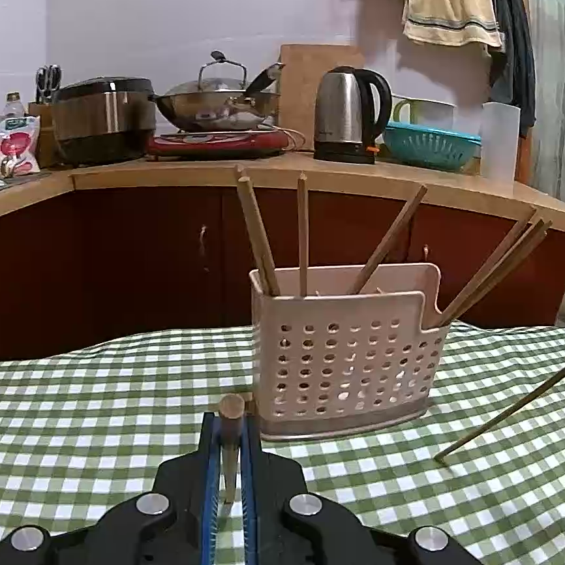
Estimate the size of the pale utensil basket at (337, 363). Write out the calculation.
Physical span ≈ 15.7 cm
Edges: (346, 265), (352, 432)
Apparent span = √((352 − 346)² + (432 − 265)²) = 167 px
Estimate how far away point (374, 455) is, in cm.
33.7
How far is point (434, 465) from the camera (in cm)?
31.8
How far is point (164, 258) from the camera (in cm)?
85.2
